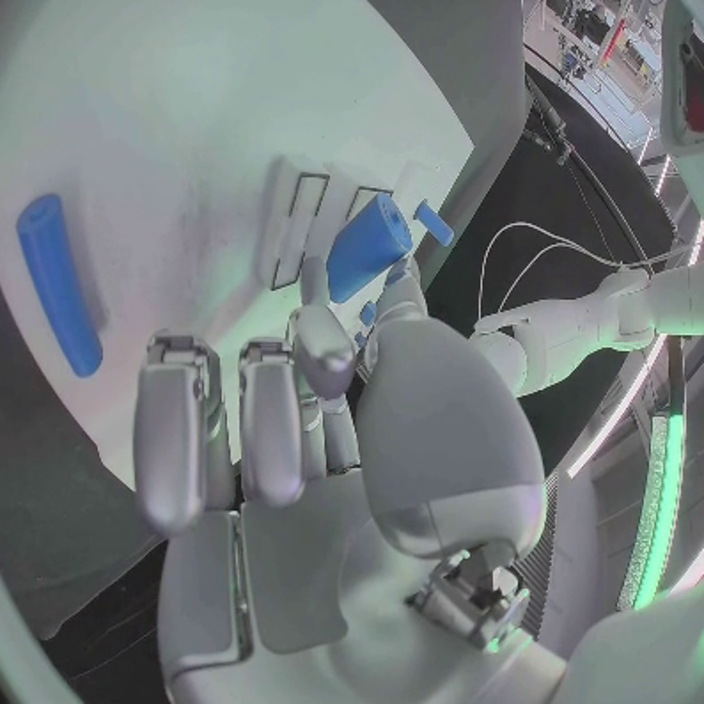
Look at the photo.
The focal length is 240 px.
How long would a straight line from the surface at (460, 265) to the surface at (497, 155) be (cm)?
Around 32.2cm
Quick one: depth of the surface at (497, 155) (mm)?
Around 357mm
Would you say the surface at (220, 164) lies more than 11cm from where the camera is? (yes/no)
No
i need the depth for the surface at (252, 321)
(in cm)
Around 14.8cm
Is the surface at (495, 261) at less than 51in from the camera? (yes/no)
Yes
